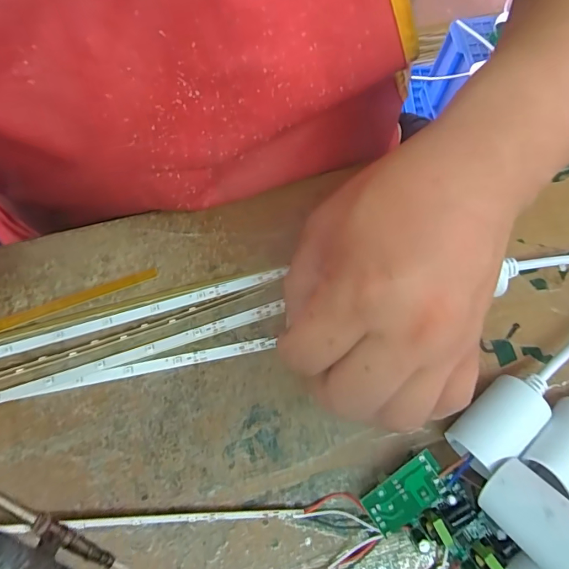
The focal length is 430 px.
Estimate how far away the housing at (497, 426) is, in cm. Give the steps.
Opposite edges: (542, 391), (471, 466)
Physical span ≈ 5.0 cm
Apparent span = sqrt((542 - 471)^2 + (466 - 391)^2) = 103 px
Depth = focal length * physical span / apparent span = 430 * 5.0 / 103 = 20.9 cm
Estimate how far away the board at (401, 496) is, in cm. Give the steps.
Opposite edges: (372, 521), (440, 467)
Physical span ≈ 4.1 cm
Apparent span = sqrt((440 - 372)^2 + (521 - 467)^2) = 87 px
Depth = focal length * physical span / apparent span = 430 * 4.1 / 87 = 20.3 cm
